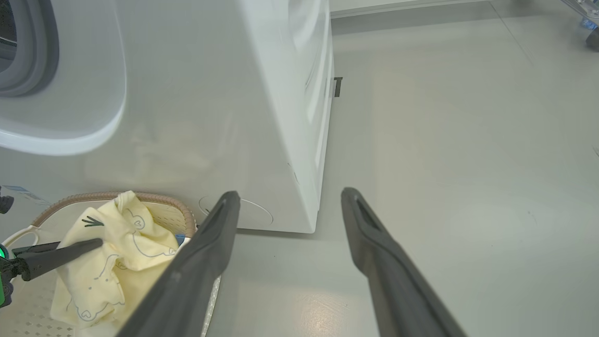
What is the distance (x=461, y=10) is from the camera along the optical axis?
0.71 metres

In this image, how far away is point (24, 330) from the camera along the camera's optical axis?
0.33 m

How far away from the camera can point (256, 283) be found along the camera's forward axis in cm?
38.9

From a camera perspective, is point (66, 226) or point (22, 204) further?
point (22, 204)

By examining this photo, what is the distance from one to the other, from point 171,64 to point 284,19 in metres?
0.10

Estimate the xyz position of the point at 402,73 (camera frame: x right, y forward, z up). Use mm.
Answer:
(248, 612, 228)

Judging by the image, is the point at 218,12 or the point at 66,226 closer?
the point at 218,12

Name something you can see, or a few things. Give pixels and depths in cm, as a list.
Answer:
- white washing machine (218, 81): 17.6 cm

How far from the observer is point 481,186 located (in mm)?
412

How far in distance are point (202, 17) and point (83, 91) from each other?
187 millimetres

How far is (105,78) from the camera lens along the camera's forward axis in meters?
0.22

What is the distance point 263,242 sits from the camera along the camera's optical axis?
0.42 metres

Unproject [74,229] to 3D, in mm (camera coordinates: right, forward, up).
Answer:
(-267, 287, -73)

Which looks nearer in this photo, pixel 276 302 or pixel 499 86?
pixel 276 302

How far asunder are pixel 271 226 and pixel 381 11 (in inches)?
24.83

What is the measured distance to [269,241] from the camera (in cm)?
42.3

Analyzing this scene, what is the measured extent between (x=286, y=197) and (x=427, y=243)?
22.6cm

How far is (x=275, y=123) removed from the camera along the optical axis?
0.662 feet
